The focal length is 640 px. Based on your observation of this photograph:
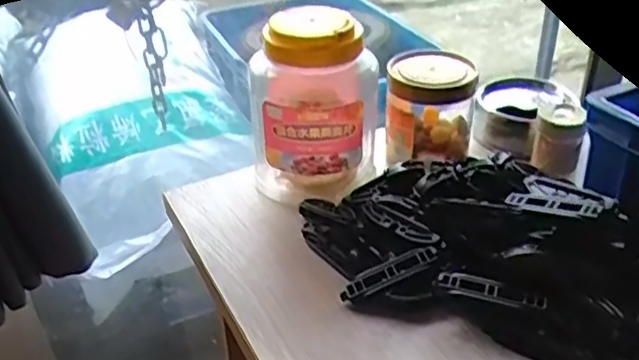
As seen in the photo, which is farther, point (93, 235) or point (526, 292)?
point (93, 235)

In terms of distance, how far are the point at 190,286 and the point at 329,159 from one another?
70.2 cm

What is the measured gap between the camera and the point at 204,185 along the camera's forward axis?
2.121 feet

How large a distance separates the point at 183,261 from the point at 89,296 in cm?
17.6

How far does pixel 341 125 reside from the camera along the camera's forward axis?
0.555 meters

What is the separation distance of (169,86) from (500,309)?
78.0cm

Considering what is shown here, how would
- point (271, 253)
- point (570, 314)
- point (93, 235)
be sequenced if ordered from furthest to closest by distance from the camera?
point (93, 235)
point (271, 253)
point (570, 314)

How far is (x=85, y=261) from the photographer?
2.097ft

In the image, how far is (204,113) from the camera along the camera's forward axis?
1232 millimetres

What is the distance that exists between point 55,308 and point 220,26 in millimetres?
926

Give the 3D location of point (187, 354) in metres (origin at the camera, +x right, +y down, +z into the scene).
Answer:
(-0.264, 0.348, 1.269)

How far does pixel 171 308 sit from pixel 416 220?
771mm

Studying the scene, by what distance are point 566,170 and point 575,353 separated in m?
0.239

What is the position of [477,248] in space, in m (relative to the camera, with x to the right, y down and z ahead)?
(0.123, 0.053, 0.492)

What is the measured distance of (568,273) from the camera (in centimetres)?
44.9

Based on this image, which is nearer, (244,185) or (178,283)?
(244,185)

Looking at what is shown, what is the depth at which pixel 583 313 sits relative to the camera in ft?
1.417

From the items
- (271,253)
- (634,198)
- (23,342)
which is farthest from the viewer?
(23,342)

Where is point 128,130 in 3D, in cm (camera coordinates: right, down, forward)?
(-35.8, -9.3, 118.7)

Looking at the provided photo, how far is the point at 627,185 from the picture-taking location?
485 millimetres

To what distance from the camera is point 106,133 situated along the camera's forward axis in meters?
1.201

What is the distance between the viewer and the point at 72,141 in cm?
116.2
